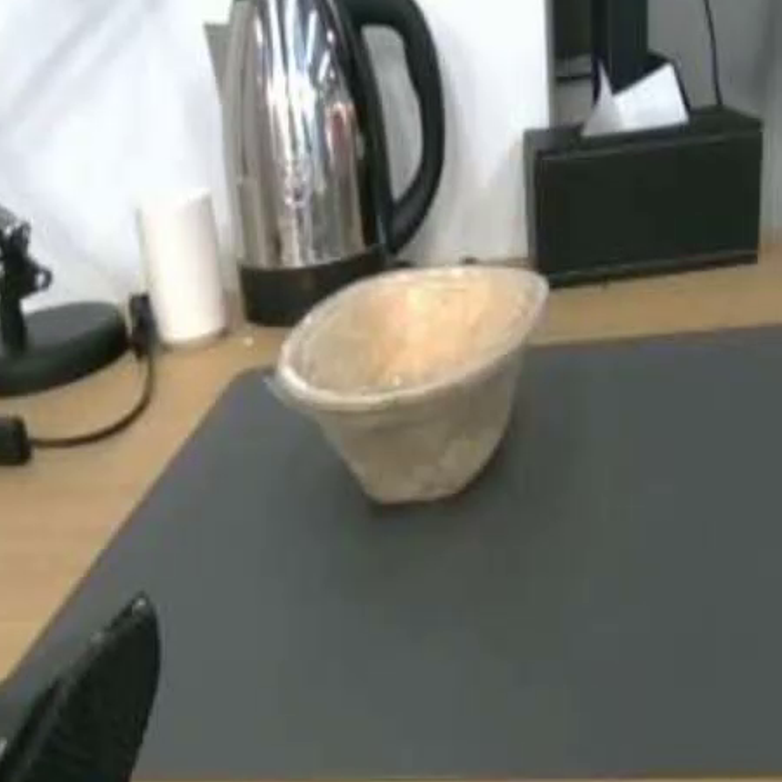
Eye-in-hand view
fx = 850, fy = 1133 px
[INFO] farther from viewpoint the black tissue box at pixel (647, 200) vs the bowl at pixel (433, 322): the black tissue box
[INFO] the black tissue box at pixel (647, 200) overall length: 205 millimeters
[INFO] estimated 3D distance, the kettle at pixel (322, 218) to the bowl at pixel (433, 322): 238 millimeters
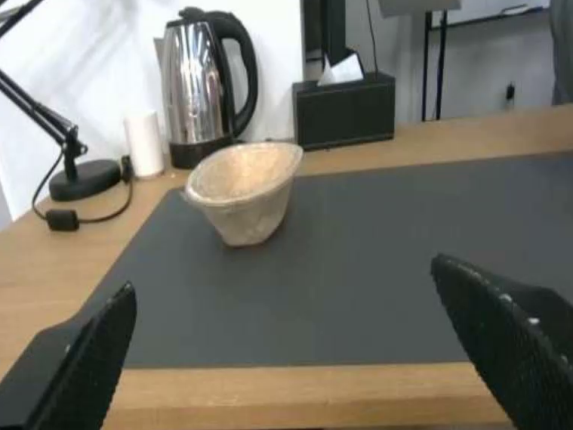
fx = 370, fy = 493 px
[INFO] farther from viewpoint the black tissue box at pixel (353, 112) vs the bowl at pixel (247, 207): the black tissue box
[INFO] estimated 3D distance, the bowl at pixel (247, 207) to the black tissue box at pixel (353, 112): 447 millimeters
